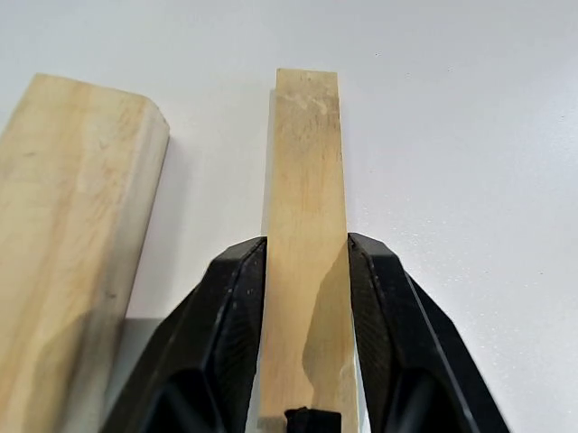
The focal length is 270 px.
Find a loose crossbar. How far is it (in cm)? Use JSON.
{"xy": [304, 171], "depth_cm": 10.7}
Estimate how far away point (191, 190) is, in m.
0.117
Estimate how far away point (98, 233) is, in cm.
8.4
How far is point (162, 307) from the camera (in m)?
0.093
